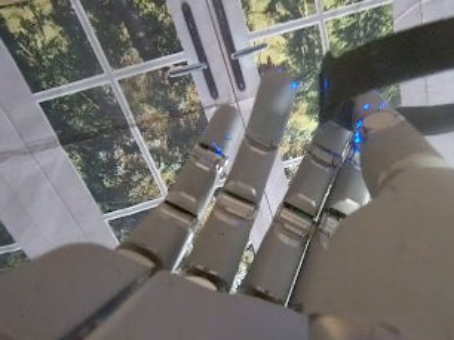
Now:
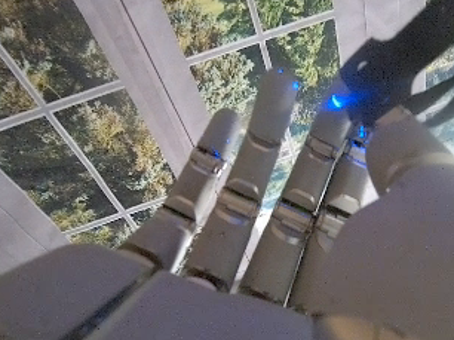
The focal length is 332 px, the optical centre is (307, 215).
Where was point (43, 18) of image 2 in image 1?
[183, 133]
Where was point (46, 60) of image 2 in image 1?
[177, 162]
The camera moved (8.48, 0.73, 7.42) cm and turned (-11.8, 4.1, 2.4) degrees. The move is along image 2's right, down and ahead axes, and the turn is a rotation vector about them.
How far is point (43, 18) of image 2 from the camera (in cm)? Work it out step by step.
Match in image 1: (183, 133)
Lens distortion: small, but non-square pixels can throw off triangulation
Depth by eye: about 41.6 cm
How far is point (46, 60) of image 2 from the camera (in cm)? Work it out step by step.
Match in image 1: (177, 162)
Lens distortion: small, but non-square pixels can throw off triangulation
Depth by eye: about 44.3 cm
